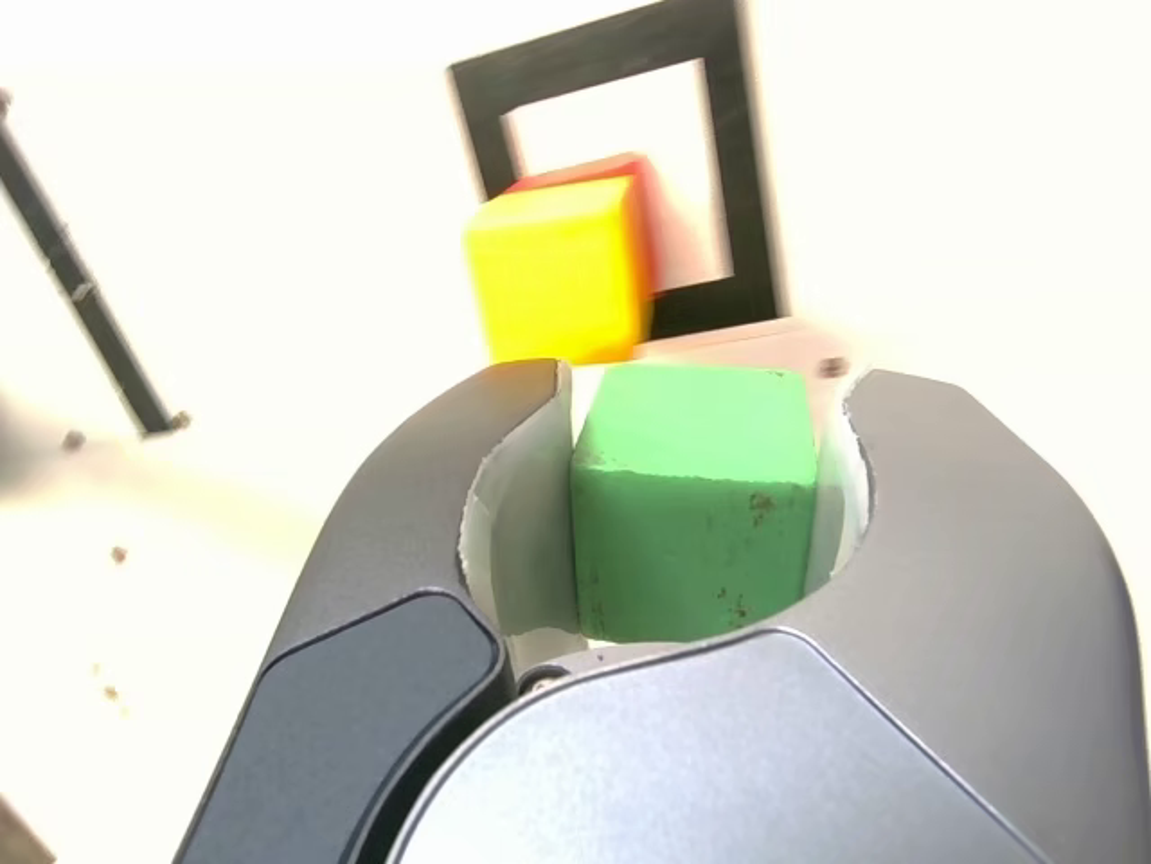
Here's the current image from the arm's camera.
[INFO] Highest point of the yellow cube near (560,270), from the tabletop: 82 millimeters
